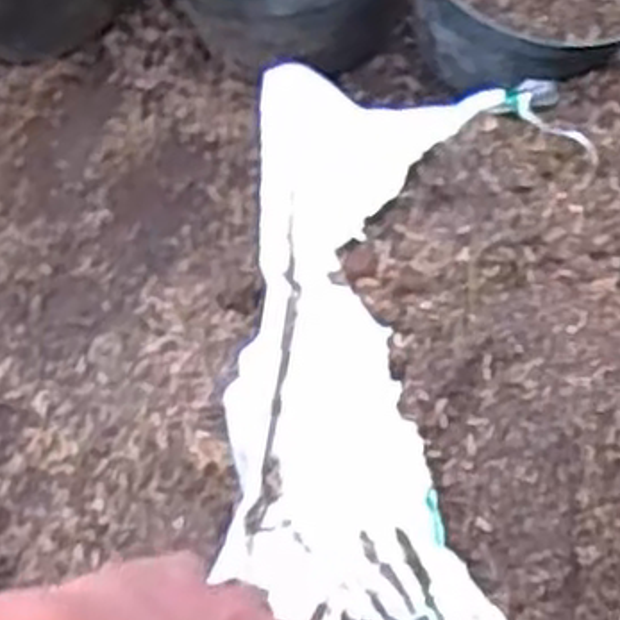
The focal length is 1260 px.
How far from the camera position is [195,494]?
66.1 centimetres

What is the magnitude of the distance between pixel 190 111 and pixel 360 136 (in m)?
0.140

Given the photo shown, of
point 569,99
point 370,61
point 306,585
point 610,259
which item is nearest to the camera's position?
point 306,585

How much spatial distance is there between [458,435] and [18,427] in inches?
9.77

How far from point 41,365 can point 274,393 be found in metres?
0.154

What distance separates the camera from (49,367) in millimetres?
711

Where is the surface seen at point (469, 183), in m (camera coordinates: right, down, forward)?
(0.081, -0.064, 0.636)

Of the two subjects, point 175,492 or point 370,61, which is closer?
point 175,492

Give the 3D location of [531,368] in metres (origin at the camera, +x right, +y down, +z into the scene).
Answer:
(0.101, 0.027, 0.576)

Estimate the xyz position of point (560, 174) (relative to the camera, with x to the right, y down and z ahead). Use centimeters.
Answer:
(13.6, -7.4, 67.9)

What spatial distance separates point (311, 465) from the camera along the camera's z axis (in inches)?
23.29

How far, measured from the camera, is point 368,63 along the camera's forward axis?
0.799m

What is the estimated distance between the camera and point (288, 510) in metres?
0.591

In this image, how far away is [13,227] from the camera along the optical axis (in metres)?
0.758

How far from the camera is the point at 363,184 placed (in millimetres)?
689

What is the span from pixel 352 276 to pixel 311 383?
0.054m

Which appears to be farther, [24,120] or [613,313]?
[24,120]

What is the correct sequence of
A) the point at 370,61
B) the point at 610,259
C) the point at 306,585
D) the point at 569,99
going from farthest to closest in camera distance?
the point at 370,61 > the point at 569,99 > the point at 610,259 > the point at 306,585

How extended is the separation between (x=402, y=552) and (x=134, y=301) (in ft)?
0.835

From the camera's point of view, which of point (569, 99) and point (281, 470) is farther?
point (569, 99)

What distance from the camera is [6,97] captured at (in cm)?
80.8

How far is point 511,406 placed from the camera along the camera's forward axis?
56.9 cm

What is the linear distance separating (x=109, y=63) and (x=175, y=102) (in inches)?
2.17
